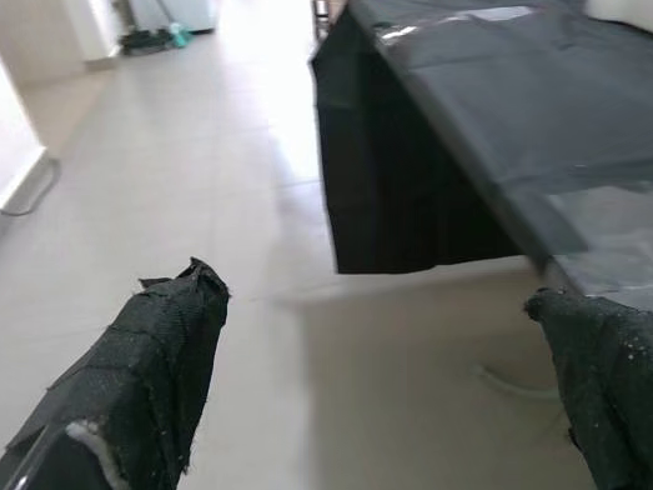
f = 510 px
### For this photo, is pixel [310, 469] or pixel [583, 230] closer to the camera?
pixel [583, 230]

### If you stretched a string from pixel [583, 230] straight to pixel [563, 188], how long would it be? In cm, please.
about 3.8 centimetres

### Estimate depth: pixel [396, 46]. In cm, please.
about 50.4 centimetres

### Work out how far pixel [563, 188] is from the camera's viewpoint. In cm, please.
about 25.6 centimetres

